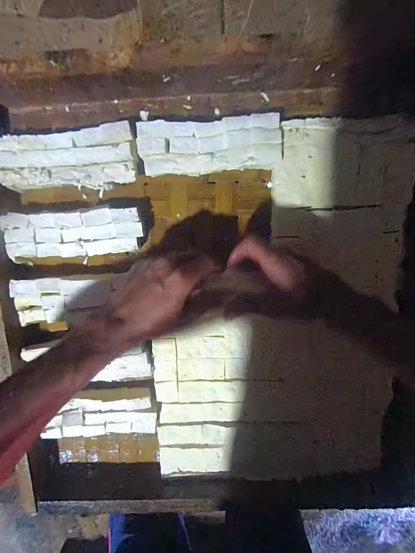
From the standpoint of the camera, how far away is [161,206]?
0.356 m

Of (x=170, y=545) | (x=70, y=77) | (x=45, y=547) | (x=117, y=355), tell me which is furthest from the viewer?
(x=45, y=547)

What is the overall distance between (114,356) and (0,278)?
0.208 meters

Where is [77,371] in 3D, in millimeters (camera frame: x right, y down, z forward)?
(-115, 84, 205)

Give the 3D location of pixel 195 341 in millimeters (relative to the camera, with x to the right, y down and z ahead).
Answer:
(-19, 97, 357)

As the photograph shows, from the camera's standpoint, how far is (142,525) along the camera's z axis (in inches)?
18.38

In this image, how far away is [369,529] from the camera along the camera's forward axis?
43.59 inches

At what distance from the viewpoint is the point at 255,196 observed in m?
0.360

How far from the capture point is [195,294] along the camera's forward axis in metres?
0.275

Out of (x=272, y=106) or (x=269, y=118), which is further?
(x=272, y=106)

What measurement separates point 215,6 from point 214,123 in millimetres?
168

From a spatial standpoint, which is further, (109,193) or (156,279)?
(109,193)

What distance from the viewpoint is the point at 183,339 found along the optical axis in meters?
0.356

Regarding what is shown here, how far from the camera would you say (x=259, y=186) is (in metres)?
0.361

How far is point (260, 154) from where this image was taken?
0.333 meters

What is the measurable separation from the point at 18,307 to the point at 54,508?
1379 mm

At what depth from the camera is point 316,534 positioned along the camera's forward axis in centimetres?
110.0

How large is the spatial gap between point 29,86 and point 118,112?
103 mm

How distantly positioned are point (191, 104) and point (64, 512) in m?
1.659

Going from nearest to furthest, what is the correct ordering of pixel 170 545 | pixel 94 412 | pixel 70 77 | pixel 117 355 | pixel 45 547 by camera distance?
pixel 117 355 → pixel 70 77 → pixel 94 412 → pixel 170 545 → pixel 45 547

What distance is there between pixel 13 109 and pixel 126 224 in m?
0.219

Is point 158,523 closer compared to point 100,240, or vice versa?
point 100,240

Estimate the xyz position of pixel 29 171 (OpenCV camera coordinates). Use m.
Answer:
(-0.221, -0.128, 0.313)
